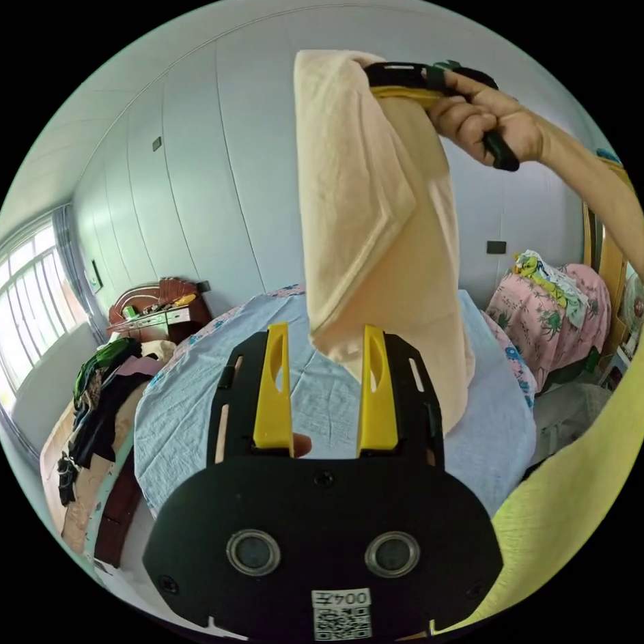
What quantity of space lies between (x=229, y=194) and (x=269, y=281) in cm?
83.5

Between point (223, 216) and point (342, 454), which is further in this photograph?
point (223, 216)

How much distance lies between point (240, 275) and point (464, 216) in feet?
6.388

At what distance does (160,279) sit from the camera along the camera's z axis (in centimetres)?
175.0

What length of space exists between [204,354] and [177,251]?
143.1 centimetres

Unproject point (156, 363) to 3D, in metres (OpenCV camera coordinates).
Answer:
(-1.677, 0.404, 1.497)

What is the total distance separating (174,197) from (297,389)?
202.0 centimetres

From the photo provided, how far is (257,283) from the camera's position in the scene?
169.2 cm

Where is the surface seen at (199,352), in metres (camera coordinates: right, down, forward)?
(-0.653, 0.159, 0.901)

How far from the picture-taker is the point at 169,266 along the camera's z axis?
168.8cm

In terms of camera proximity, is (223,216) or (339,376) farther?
(223,216)

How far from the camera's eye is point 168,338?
1.813 m

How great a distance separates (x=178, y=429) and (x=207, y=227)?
1.617 meters

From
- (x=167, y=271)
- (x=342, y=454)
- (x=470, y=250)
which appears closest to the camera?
(x=342, y=454)

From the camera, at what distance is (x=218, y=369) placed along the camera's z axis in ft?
2.527

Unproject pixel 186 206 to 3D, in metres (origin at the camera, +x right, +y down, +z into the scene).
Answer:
(-1.240, -1.064, 1.320)

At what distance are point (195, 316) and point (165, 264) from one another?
738mm

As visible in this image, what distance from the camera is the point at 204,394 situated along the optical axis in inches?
25.52

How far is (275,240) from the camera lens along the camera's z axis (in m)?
1.446

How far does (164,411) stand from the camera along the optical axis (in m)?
0.578

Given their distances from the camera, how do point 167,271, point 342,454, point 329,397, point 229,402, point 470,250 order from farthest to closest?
point 167,271, point 470,250, point 329,397, point 342,454, point 229,402

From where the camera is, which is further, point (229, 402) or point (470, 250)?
point (470, 250)

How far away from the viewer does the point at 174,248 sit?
1566 mm
